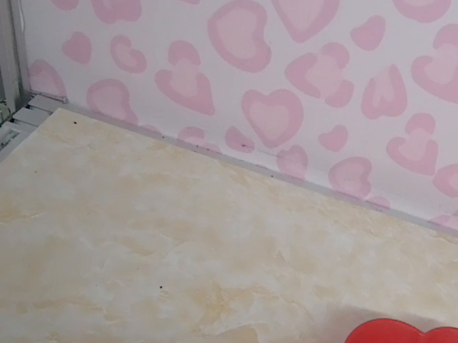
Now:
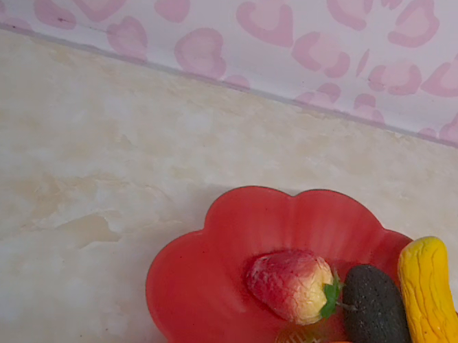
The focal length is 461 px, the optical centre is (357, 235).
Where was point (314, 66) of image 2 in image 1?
[452, 193]
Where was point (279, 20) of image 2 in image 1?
[424, 152]
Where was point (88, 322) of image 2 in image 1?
out of view
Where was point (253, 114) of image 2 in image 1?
[391, 236]
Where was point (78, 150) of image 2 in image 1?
[243, 263]
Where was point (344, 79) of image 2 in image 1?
out of view
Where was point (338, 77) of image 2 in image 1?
out of view
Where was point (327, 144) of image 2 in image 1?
out of view
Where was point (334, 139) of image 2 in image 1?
out of view
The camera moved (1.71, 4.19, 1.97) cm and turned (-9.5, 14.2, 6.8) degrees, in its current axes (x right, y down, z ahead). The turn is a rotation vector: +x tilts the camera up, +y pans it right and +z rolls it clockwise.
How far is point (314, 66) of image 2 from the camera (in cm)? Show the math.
Same point in image 1: (452, 193)
Lens distortion: small, but non-square pixels can throw off triangulation
Depth by eye ≈ 58.2 cm
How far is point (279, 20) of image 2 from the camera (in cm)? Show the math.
Same point in image 1: (424, 152)
Lens distortion: small, but non-square pixels can throw off triangulation
Depth by eye ≈ 53.2 cm
